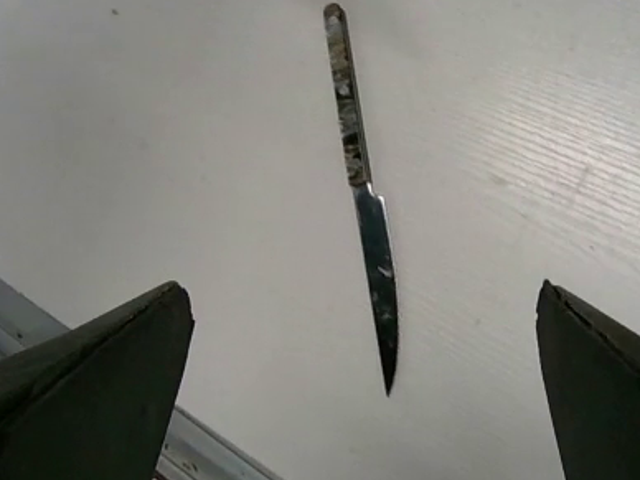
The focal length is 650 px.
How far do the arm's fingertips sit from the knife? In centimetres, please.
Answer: About 23 cm.
